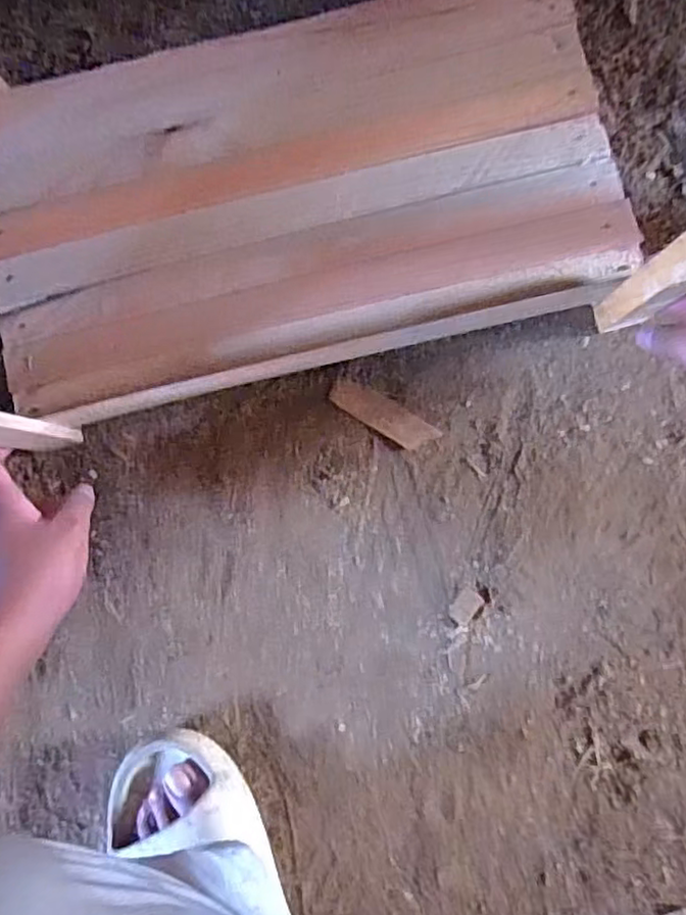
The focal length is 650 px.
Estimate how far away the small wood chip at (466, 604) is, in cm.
54.6
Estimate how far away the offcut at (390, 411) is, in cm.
56.2
